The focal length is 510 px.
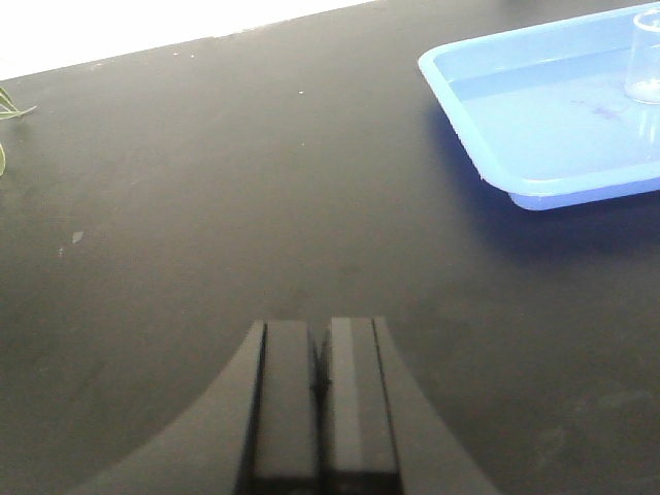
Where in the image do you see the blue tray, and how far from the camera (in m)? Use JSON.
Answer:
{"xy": [516, 124], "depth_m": 0.410}

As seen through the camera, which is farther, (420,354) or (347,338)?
(420,354)

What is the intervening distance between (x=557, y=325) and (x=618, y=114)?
22.0 centimetres

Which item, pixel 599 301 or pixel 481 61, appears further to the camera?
pixel 481 61

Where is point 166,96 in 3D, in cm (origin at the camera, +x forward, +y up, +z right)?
(61.4, 15.5, -18.3)

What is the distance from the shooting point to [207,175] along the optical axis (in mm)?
442

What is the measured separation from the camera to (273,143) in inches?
18.38

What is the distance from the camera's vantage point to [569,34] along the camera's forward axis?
1.560ft

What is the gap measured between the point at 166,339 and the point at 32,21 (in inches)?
26.67

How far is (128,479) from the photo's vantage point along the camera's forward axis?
64mm

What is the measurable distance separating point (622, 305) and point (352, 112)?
0.298m

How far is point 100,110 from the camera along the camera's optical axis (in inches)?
24.24

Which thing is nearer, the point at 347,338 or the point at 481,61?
the point at 347,338

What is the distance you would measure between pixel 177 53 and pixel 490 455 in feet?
2.247

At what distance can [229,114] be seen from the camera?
0.537 m

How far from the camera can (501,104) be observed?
0.438 metres

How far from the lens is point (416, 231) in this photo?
331mm

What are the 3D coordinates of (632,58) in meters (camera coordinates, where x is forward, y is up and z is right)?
(0.417, 0.136, 0.256)
